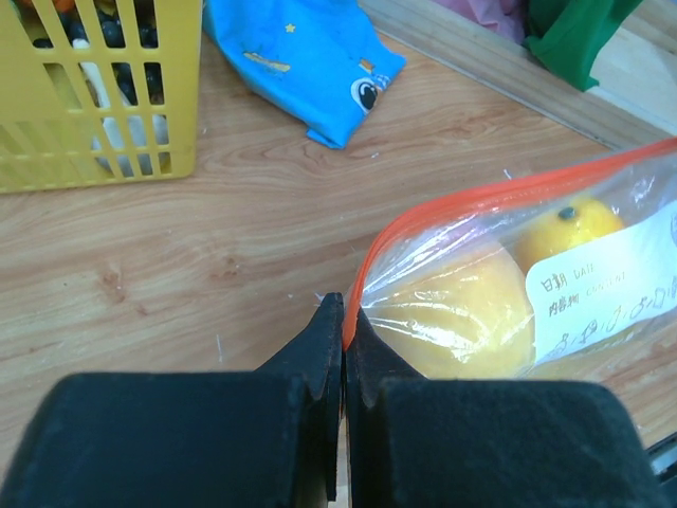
**distance from the surface at (136, 218) to the surface at (545, 350)? Give it in mm. A rough figure will do.**
318

**What's the straight distance from the surface at (234, 111) over to the surface at (101, 238)? Give it in mm. A rough figure will do.**
169

**Camera distance of the surface at (136, 218)? Give it in mm. A rough figure will do.**
344

**How far into the scene is the surface at (373, 43), counting from the camera? Give it in mm. A rough figure will do.**
463

**I want to know how far the surface at (465, 80) is from the camera. Give it in mm. A rough figure will do.**
485

**What depth does the camera see the surface at (545, 350) at? Give it in mm. A rough figure will do.**
193

